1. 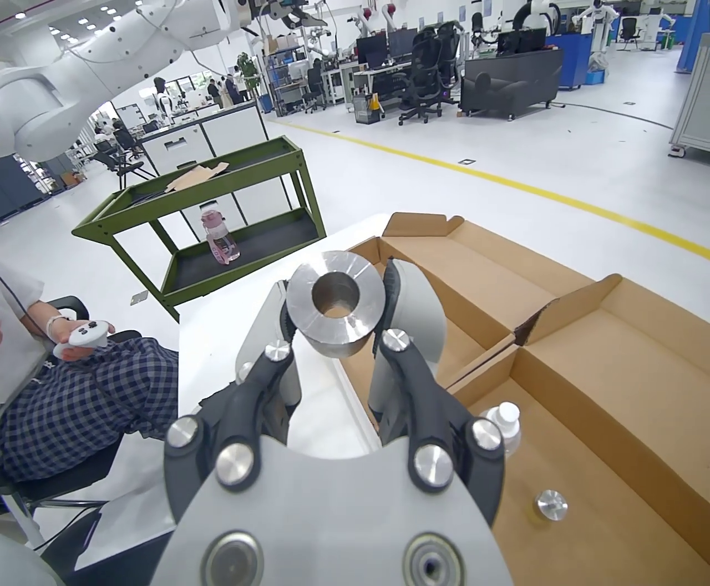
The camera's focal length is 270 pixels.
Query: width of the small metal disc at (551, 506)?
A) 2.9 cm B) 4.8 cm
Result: A
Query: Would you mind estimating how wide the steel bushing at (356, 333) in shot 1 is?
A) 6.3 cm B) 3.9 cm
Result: B
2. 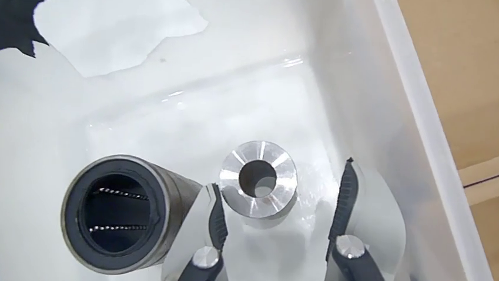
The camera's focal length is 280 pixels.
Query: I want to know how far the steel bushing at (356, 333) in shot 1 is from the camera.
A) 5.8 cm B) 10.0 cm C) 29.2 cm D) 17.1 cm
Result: B
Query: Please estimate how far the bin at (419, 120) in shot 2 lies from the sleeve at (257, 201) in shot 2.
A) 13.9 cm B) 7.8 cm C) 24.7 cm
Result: B
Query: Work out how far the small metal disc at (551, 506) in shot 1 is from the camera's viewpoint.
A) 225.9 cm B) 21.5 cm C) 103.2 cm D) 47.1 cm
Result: B
